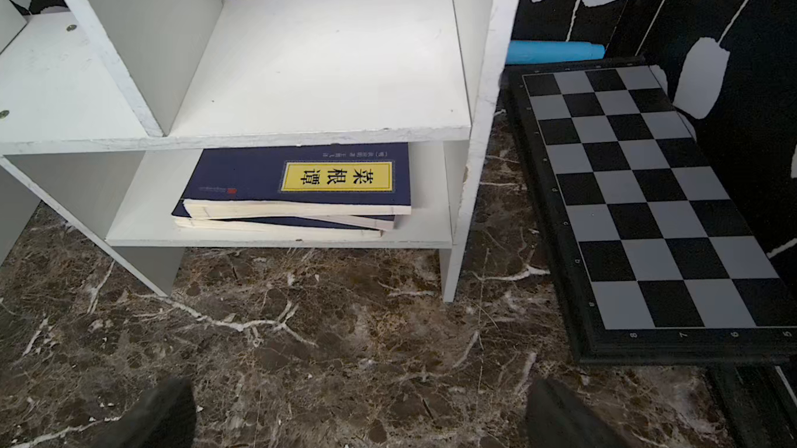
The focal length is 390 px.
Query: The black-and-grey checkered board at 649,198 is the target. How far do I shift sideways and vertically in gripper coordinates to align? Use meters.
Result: Move 0.304 meters right and 0.118 meters down.
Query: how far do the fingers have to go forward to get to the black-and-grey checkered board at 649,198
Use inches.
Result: Around 11.5 inches to go.
